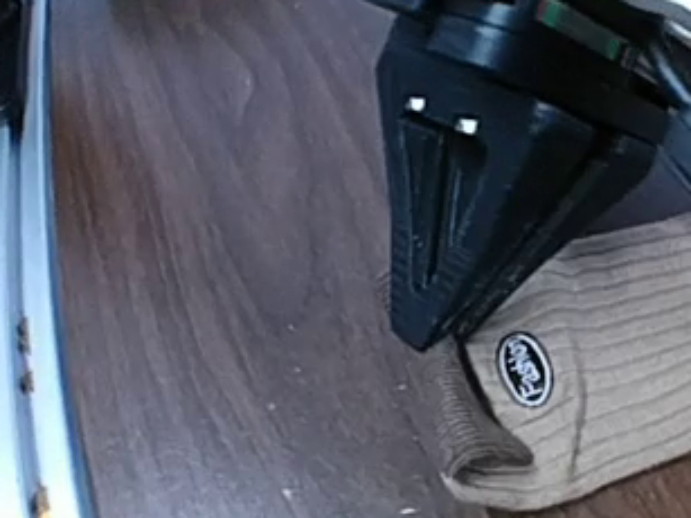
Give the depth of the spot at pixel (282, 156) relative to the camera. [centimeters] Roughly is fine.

29cm

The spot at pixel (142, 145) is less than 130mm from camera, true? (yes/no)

No

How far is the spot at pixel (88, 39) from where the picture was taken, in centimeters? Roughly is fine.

39cm

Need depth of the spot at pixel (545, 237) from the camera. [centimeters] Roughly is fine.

19cm

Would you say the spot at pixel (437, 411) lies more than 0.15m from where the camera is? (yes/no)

Yes

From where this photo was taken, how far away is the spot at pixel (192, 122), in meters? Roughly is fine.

0.32m

